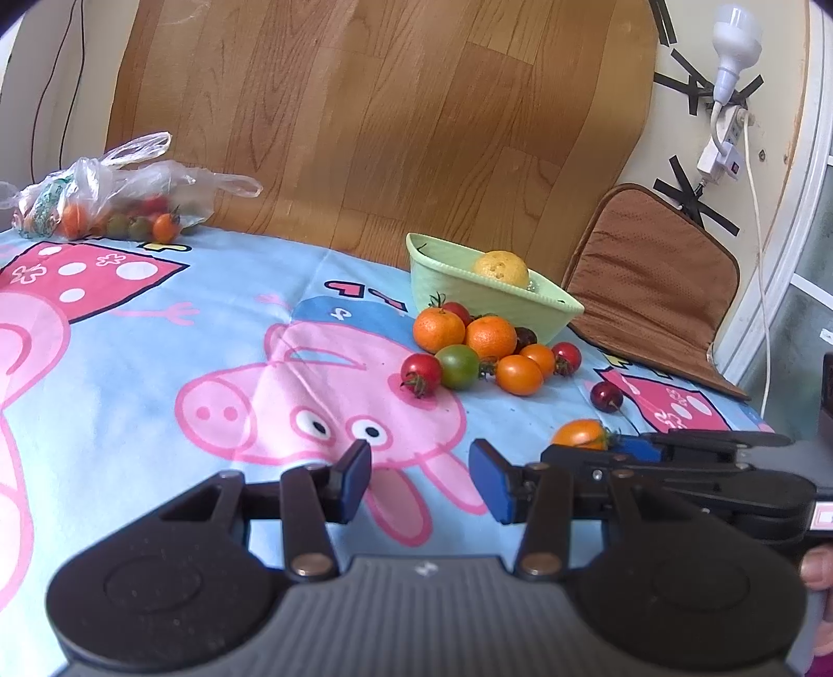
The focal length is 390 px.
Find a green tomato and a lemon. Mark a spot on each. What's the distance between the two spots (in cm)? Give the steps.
Green tomato: pixel (458, 360), depth: about 24.2 cm
Lemon: pixel (504, 266), depth: about 41.8 cm
Gap in the image plane: about 12.4 cm
Depth gap = 41.8 - 24.2 = 17.6 cm
Distance = sqrt(gap in the image plane^2 + depth gap^2) = sqrt(12.4^2 + 17.6^2) = 21.5 cm
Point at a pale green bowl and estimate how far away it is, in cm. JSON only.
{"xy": [441, 266], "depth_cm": 30.3}
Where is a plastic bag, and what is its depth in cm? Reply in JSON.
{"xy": [154, 198], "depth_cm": 30.4}
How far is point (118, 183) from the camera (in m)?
0.278
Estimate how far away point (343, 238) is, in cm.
48.0
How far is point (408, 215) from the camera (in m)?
0.491
